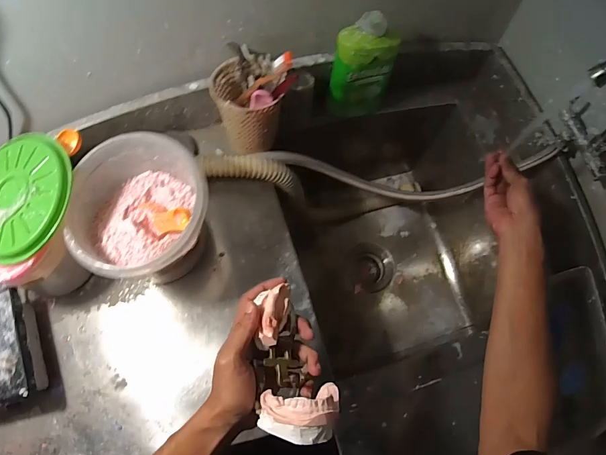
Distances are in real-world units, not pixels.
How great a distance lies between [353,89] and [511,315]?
1.338 feet

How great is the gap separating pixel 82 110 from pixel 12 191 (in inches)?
7.43

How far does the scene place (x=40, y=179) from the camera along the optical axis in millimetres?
409

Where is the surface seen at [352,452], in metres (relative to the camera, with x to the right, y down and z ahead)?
(0.078, 0.306, 0.508)

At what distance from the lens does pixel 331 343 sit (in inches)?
32.54

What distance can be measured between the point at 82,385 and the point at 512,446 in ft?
1.881

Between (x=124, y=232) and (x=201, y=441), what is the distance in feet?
0.881

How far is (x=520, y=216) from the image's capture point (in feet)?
1.514

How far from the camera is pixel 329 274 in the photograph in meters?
0.897

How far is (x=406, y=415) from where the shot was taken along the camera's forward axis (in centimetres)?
53.2

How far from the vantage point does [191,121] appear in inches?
24.88

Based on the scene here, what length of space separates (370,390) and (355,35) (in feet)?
1.615

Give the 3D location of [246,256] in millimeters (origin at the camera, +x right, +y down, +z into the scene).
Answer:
(-84, 44, 610)

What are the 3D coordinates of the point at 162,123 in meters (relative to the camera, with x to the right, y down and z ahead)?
(-0.210, -0.168, 0.602)

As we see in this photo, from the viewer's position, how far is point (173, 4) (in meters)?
0.444

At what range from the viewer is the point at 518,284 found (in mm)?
430

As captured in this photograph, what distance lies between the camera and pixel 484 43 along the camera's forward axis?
66.8 centimetres

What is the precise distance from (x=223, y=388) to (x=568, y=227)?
1.961 ft
